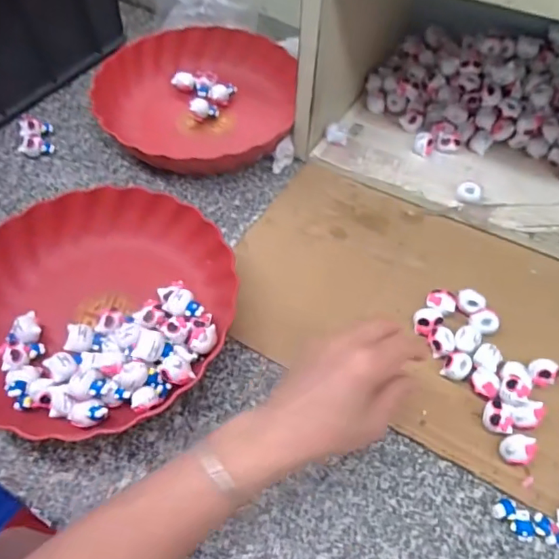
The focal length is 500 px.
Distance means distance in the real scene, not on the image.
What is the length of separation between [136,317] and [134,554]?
0.217 m

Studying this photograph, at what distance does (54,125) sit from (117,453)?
0.419 metres

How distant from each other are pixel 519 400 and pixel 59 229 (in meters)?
0.447

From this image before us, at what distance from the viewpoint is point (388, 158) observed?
0.584 metres

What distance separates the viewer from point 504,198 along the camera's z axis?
544 millimetres

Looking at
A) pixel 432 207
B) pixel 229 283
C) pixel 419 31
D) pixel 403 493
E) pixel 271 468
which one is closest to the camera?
pixel 271 468

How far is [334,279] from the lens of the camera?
1.654ft

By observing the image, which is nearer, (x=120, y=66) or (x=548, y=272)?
(x=548, y=272)

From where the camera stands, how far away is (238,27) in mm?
696

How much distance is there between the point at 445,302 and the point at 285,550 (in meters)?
0.254

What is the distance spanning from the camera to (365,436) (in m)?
0.326

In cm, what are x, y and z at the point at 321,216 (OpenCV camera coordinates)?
(4.5, -6.8, 54.7)

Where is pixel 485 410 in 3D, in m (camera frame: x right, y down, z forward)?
(0.169, 0.108, 0.403)

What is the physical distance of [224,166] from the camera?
0.570 metres

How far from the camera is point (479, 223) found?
0.522 meters

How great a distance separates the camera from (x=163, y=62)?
677mm

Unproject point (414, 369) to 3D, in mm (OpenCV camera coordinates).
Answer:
(120, 79, 437)

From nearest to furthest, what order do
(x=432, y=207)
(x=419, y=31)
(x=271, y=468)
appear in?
1. (x=271, y=468)
2. (x=432, y=207)
3. (x=419, y=31)

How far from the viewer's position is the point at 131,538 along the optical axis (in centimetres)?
28.1

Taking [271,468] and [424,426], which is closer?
[271,468]

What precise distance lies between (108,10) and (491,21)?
49.4cm

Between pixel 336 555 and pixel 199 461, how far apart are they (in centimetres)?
14.5

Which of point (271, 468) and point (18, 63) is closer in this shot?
point (271, 468)
